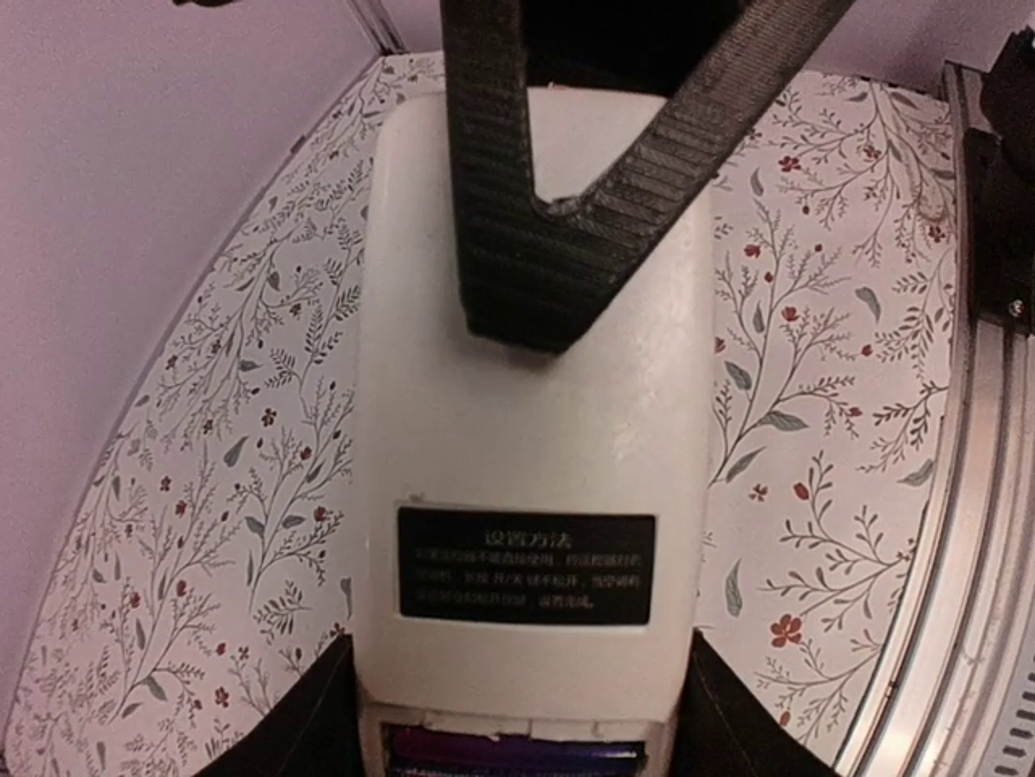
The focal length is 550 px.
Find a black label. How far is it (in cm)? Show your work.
Location: (473, 565)
Endpoints: (399, 562), (652, 572)
Apparent span = sqrt((652 - 399)^2 + (572 - 562)^2) = 253 px
Physical span: about 3.6 cm
Distance = focal length * physical span / apparent span = 550 * 3.6 / 253 = 7.8 cm
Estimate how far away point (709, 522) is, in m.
0.29
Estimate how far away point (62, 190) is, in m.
0.42
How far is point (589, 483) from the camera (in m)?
0.07
